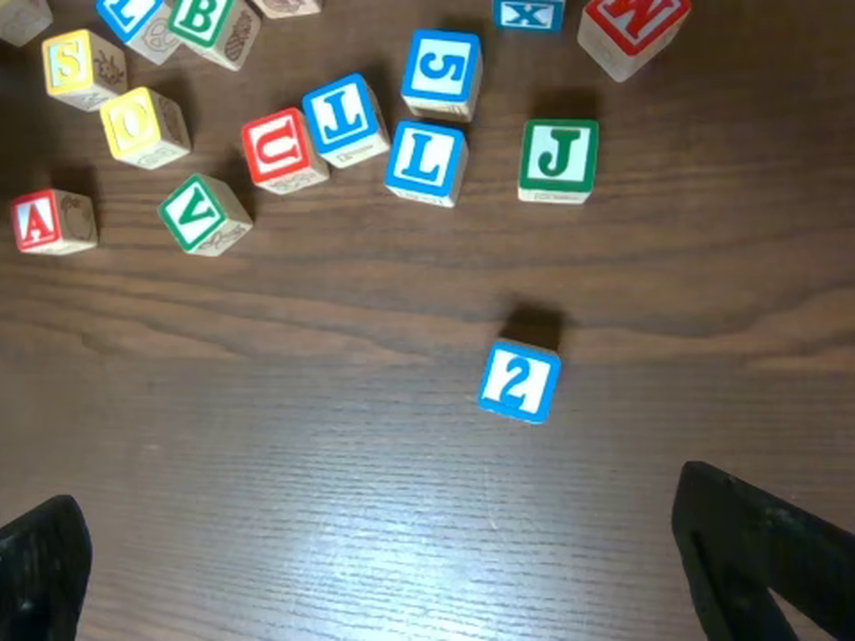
Determine which object is narrower in real life: the yellow block at pixel (68, 52) or the yellow cube at pixel (143, 118).
Answer:
the yellow block
Determine whether the yellow cube at pixel (143, 118) must move left or right to become horizontally centred in the image.
Answer:
right
left or right: which way must the yellow block at pixel (68, 52) shift to be centred horizontally in the frame?
Answer:
right
